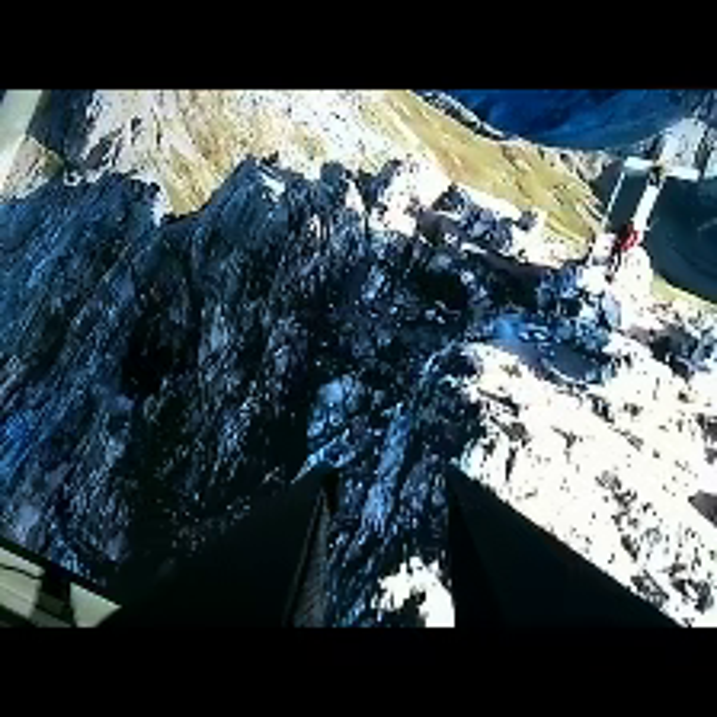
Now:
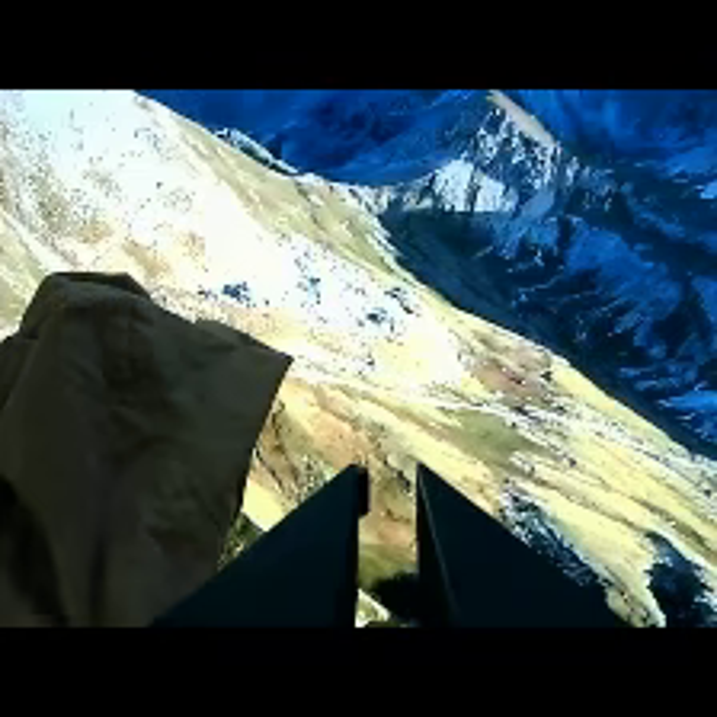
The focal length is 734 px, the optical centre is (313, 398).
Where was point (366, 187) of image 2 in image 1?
[579, 151]
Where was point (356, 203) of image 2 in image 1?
[567, 169]
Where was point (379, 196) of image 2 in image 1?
[593, 161]
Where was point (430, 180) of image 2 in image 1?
[653, 143]
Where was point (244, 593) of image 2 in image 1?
on the gripper
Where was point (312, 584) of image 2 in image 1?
on the gripper
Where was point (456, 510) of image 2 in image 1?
on the gripper
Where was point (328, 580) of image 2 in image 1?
on the gripper
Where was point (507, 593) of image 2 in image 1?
on the gripper
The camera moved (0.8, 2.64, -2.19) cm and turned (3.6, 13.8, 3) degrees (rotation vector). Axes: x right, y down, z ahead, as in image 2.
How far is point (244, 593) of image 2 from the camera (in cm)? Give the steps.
Match in image 1: it moves with the camera, so can't triangulate
Depth by eye ≈ 10.5 cm
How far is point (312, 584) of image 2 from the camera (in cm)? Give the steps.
Match in image 1: it moves with the camera, so can't triangulate
Depth by eye ≈ 10.8 cm
